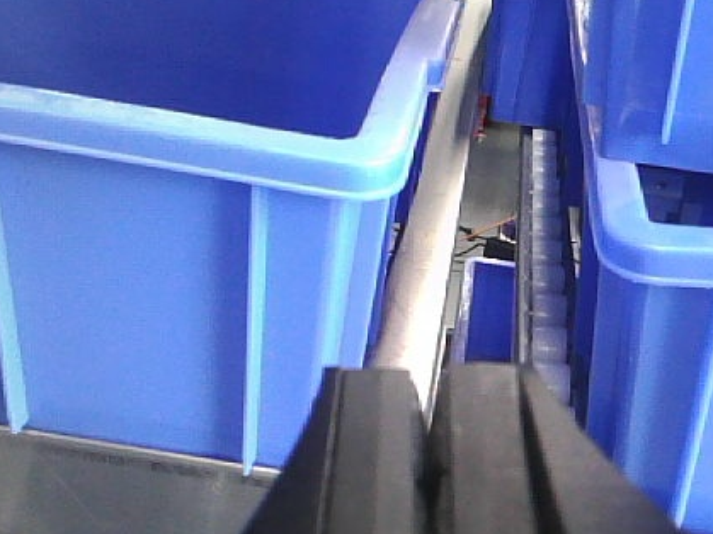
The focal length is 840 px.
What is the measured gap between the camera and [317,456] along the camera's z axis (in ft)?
0.304

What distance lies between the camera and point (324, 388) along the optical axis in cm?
10.7

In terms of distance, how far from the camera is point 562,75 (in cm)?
74.1

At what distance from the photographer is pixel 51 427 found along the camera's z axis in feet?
1.213

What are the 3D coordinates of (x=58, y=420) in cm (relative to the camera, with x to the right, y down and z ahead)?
(-12.2, 6.3, 36.7)

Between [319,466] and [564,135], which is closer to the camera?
[319,466]

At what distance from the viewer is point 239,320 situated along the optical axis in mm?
323

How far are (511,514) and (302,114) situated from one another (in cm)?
54.0

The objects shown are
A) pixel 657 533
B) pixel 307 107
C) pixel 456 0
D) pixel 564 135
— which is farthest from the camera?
pixel 564 135

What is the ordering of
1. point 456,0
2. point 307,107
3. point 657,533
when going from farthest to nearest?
point 307,107
point 456,0
point 657,533

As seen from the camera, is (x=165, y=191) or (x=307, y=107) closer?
(x=165, y=191)

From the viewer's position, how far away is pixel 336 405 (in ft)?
0.330

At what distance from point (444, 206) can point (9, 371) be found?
0.272 meters

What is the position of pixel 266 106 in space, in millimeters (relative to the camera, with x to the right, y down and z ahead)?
(-65, -117, 608)

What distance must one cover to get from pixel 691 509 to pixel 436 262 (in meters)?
0.193

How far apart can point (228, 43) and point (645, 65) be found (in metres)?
0.368

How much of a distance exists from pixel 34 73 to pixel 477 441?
61.8 centimetres

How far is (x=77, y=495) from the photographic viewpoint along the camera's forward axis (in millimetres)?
379

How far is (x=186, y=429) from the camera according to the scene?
35.8cm

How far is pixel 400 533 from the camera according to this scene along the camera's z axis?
0.082 metres

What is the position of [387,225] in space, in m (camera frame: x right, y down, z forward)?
(0.012, -0.016, 0.329)

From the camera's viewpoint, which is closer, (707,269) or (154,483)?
(707,269)

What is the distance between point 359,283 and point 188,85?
34.5cm
